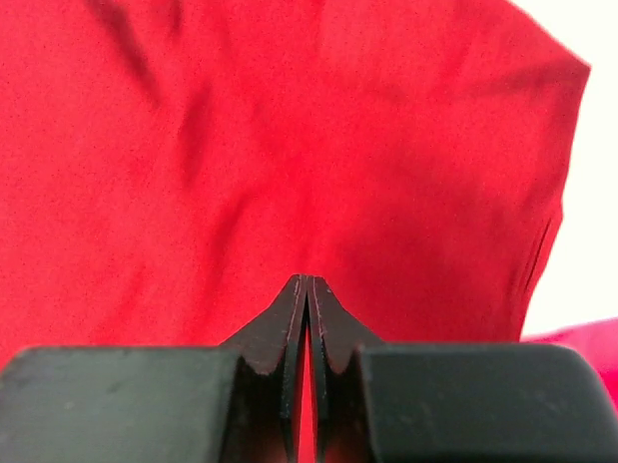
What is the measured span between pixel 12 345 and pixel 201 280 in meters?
0.111

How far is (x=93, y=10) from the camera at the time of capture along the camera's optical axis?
0.551ft

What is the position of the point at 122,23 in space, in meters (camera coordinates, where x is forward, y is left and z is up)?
(0.169, 0.082, 0.091)

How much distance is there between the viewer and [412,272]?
20.4 centimetres

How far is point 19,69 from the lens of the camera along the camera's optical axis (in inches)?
6.82

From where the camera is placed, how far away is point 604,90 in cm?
18.2

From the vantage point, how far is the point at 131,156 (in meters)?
0.185

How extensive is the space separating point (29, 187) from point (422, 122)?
0.191 meters

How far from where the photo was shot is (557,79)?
0.181 meters

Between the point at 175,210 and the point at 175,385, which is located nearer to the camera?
the point at 175,385

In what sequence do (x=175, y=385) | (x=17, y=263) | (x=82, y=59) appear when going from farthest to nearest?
(x=17, y=263) → (x=82, y=59) → (x=175, y=385)

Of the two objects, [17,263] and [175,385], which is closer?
[175,385]

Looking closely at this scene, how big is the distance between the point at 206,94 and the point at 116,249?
90 millimetres

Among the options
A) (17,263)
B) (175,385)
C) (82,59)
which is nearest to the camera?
(175,385)

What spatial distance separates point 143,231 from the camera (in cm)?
19.5

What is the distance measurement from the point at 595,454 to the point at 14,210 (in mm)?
233

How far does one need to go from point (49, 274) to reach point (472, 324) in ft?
0.734

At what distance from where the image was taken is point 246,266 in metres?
0.203

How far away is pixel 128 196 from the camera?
0.622 ft

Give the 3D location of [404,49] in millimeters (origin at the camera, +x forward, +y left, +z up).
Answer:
(176, -43, 82)

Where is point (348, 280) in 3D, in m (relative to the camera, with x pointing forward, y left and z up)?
(0.204, -0.021, -0.025)

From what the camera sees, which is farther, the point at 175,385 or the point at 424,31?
the point at 424,31

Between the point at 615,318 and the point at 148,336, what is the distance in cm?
25.4
